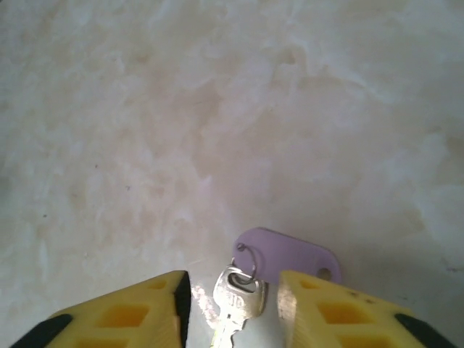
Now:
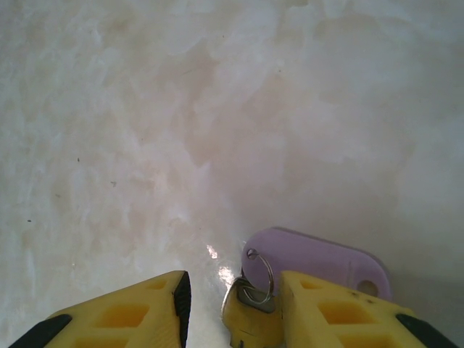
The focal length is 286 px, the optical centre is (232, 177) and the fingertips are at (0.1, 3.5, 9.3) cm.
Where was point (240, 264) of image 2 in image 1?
[231, 255]
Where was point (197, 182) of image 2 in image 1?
[200, 191]
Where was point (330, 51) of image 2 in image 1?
[308, 101]
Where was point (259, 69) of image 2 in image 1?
[255, 107]
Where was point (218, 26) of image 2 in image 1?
[225, 70]
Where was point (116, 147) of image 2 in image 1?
[132, 158]
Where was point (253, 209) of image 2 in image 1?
[244, 213]
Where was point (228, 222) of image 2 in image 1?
[223, 223]
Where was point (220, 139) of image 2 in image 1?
[221, 158]
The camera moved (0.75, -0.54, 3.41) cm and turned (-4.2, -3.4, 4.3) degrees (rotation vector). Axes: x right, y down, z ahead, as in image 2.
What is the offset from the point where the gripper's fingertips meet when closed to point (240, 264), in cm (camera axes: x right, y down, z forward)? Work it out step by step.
In image 1: (231, 255)
Lens distortion: small
Without the rotation = (231, 255) rotated by (4.2, 3.4, -4.3) degrees = (253, 232)
Parallax in y = 232 - 264 = -32 px
Pixels from centre = 232 - 177 = 55 px
Depth = (focal length * move down - pixels from centre * move ahead) / parallax = (286 * (-0.54) - 55 * 3.41) / (-32) = (-154.44 - 187.55) / (-32) = -341.99 / (-32) = 10.7 cm
Right of the camera = (x - centre x) * depth / focal length = (240 - 232) * 10.7 / 286 = 0.3 cm
Down from the camera = (y - centre y) * depth / focal length = (264 - 177) * 10.7 / 286 = 3.3 cm
From the fingertips = (right, down, depth) - fingertips = (0.3, 3.3, 10.7) - (0.1, 3.5, 9.3) = (0.2, -0.2, 1.4) cm
Would the fingertips close on that exact spot? maybe
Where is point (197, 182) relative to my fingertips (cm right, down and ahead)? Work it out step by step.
In image 1: (200, 191)
Lens distortion: small
Without the rotation = (200, 191) rotated by (4.2, 3.4, -4.3) degrees = (217, 172)
Parallax in x = 217 - 197 = 20 px
Pixels from centre = 217 - 232 = -15 px
Depth = (focal length * move right - pixels from centre * move ahead) / parallax = (286 * 0.75 - (-15) * 3.41) / 20 = (214.5 - (-51.15)) / 20 = 265.65 / 20 = 13.3 cm
Right of the camera = (x - centre x) * depth / focal length = (197 - 232) * 13.3 / 286 = -1.6 cm
Down from the camera = (y - centre y) * depth / focal length = (182 - 177) * 13.3 / 286 = 0.2 cm
From the fingertips = (right, down, depth) - fingertips = (-1.6, 0.2, 13.3) - (0.1, 3.5, 9.3) = (-1.7, -3.3, 4.0) cm
Would the fingertips close on that exact spot? no
